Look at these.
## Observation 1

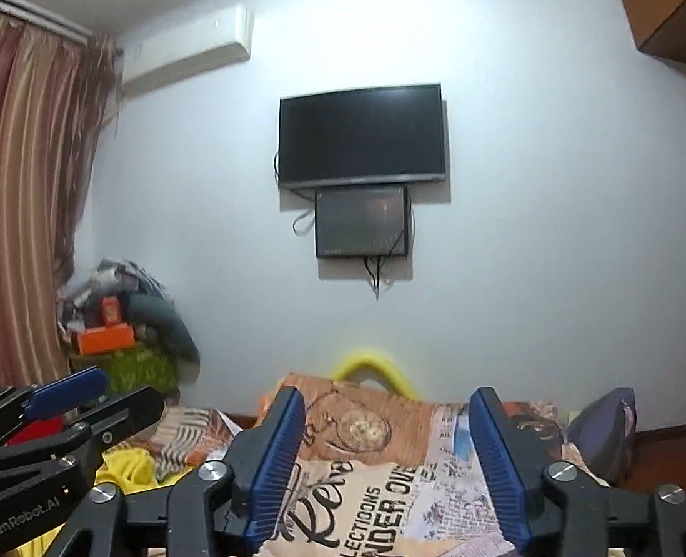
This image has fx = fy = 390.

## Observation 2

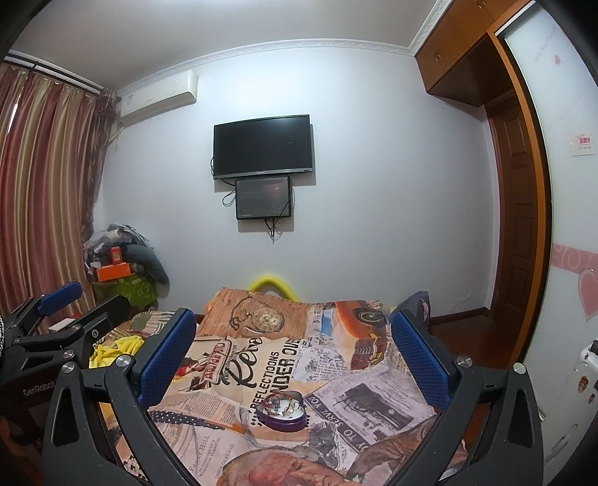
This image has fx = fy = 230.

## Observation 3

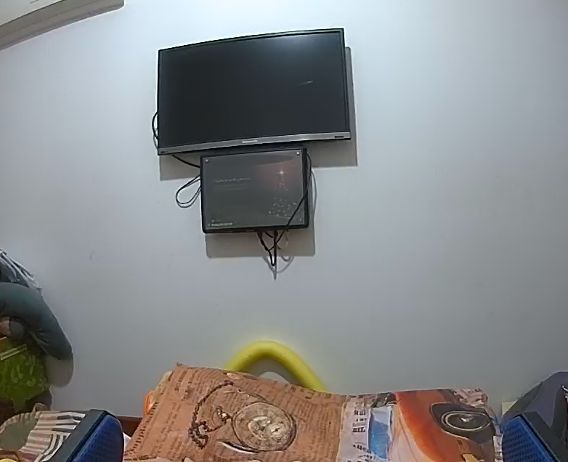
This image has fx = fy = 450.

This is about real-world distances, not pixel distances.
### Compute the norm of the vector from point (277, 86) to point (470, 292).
1.05 m

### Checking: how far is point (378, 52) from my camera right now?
1.62 m

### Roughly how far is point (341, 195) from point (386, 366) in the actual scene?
0.67 m

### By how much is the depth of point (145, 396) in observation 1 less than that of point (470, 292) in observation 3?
1.43 m

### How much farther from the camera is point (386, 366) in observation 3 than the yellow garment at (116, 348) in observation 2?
1.06 m

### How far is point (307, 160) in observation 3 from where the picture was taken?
1.61 m

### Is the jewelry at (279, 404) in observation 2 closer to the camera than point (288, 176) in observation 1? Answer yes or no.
yes

